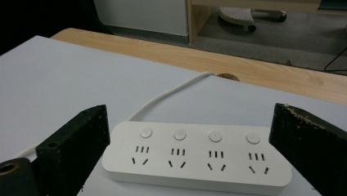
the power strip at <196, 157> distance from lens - 20.1 centimetres
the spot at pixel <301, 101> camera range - 27.9 centimetres
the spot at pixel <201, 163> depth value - 19.5 centimetres
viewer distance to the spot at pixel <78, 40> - 52.2 centimetres
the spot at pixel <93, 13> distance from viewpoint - 135.0 centimetres
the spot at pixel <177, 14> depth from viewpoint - 136.6 centimetres
